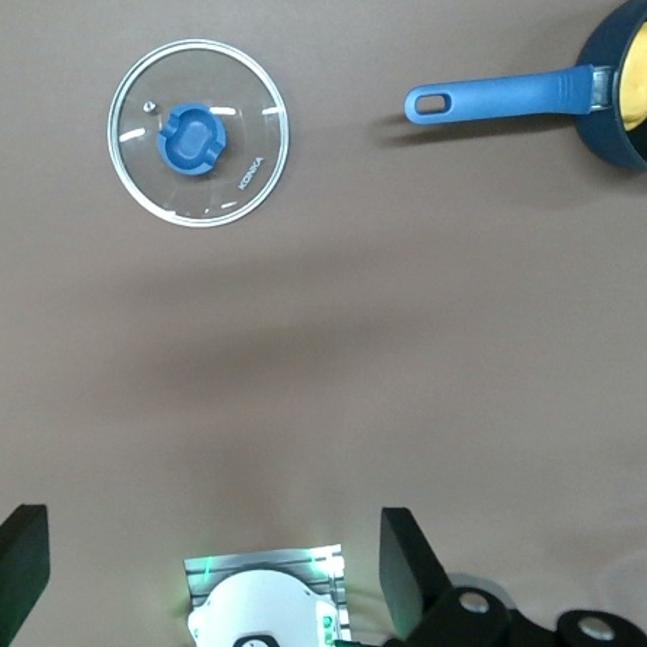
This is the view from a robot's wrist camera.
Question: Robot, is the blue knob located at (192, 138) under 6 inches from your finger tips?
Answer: Nope.

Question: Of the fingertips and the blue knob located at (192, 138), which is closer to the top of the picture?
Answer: The blue knob located at (192, 138).

